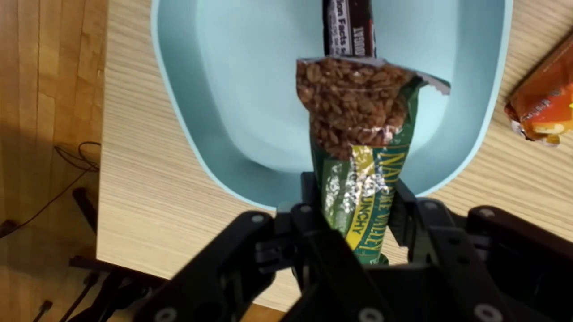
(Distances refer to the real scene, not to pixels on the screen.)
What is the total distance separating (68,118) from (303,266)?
1.175 meters

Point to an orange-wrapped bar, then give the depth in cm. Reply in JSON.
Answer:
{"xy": [544, 103], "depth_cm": 18.9}

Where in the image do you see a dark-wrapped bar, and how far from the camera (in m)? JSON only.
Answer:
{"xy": [349, 28], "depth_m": 0.155}

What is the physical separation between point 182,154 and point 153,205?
0.233ft

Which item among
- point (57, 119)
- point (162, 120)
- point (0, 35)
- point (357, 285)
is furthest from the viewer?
point (57, 119)

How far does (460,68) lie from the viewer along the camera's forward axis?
0.200 m

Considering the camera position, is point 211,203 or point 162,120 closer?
point 162,120

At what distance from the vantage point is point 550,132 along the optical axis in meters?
0.200

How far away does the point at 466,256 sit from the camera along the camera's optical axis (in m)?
0.094

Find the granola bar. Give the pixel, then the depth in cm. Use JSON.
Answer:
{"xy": [364, 151], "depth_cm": 12.4}

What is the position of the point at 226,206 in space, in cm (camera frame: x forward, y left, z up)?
(29.4, 5.6, -4.1)

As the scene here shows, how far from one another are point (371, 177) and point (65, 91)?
3.715 ft

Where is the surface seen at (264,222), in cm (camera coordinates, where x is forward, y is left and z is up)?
(11.7, 0.9, -2.2)

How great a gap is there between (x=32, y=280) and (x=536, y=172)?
6.839 feet

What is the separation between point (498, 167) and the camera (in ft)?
0.803

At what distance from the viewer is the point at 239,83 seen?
22.2cm

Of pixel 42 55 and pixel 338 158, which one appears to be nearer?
pixel 338 158

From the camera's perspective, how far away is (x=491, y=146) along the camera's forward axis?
0.234 m

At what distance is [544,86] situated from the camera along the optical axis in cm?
19.0

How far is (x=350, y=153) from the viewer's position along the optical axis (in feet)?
0.410
